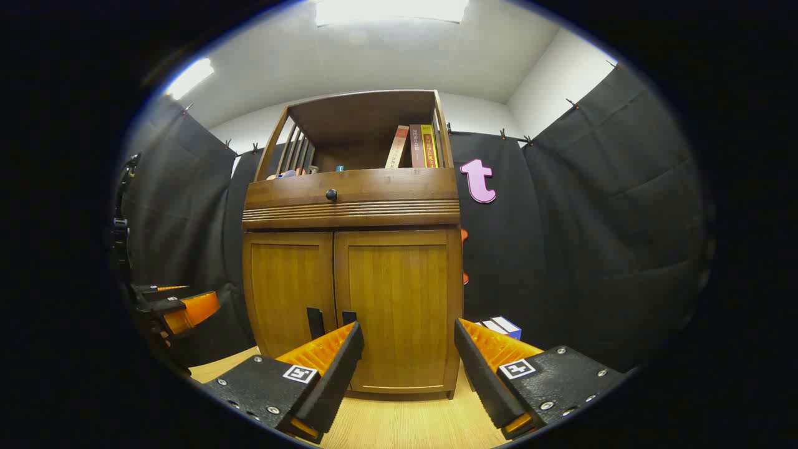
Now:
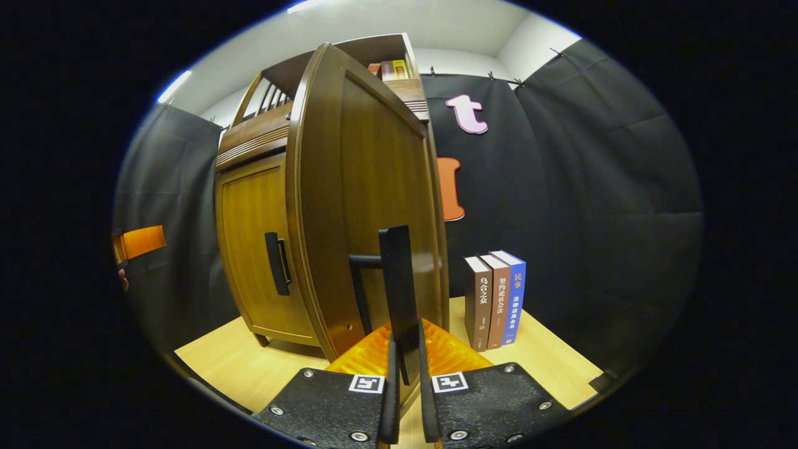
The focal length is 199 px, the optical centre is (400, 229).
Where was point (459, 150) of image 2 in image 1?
[468, 220]
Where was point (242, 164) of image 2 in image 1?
[275, 230]
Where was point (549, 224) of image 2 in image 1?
[542, 285]
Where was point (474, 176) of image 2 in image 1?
[479, 246]
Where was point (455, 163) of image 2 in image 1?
[464, 233]
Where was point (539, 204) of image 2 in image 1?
[535, 268]
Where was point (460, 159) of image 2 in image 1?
[468, 229]
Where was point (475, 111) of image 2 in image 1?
[485, 177]
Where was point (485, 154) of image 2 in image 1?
[491, 223]
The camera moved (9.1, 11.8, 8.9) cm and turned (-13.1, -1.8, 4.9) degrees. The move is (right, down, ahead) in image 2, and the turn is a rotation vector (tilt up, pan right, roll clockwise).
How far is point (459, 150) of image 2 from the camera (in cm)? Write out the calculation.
Match in image 1: (468, 220)
Lens distortion: too large to triangulate
Depth by eye ≈ 85.5 cm
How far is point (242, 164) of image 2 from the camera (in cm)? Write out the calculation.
Match in image 1: (275, 230)
Lens distortion: too large to triangulate
Depth by eye ≈ 37.2 cm
